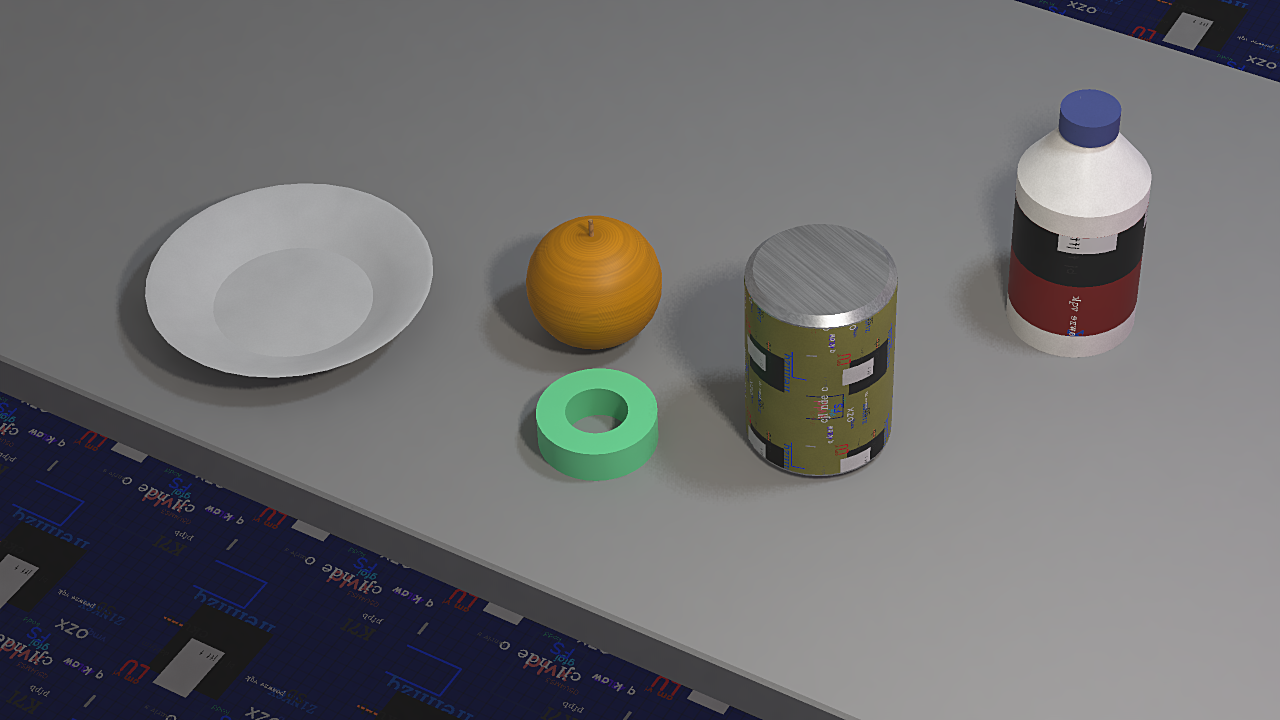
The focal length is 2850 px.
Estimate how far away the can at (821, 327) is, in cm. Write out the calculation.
Actual size: about 12.6 cm
Edges: (821, 224), (821, 475)
Size in the image = 475 - 224 = 251 px
Distance = focal length * actual size / size in the image = 2850 * 12.6 / 251 = 143.1 cm
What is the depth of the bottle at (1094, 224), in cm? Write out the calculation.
Actual size: about 6.7 cm
Edges: (1013, 217), (1145, 229)
Size in the image = sqrt((1145 - 1013)^2 + (229 - 217)^2) = 133 px
Distance = focal length * actual size / size in the image = 2850 * 6.7 / 133 = 143.6 cm
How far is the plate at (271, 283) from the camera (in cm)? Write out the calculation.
Actual size: about 15.2 cm
Edges: (148, 308), (430, 252)
Size in the image = sqrt((430 - 148)^2 + (308 - 252)^2) = 288 px
Distance = focal length * actual size / size in the image = 2850 * 15.2 / 288 = 150.4 cm
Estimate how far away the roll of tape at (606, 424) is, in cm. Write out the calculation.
Actual size: about 6.0 cm
Edges: (537, 424), (657, 424)
Size in the image = 657 - 537 = 120 px
Distance = focal length * actual size / size in the image = 2850 * 6.0 / 120 = 142.5 cm
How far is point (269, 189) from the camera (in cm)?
156.9
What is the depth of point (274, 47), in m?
1.70
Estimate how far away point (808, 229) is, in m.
1.40
